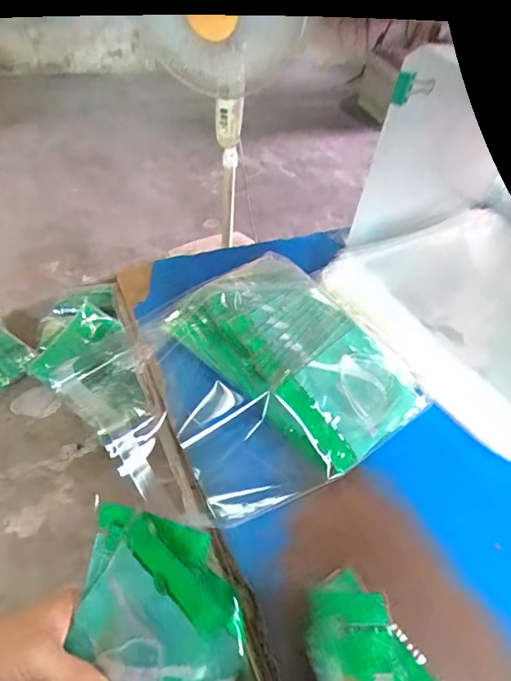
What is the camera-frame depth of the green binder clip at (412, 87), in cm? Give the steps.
Edges: (393, 88), (433, 87)
True span across the line of sight ≈ 4.5 cm
Apparent span = √((433 − 393)² + (88 − 87)²) = 40 px
Focal length ≈ 460 px
Distance = focal length × true span / apparent span = 460 × 4.5 / 40 = 51.8 cm
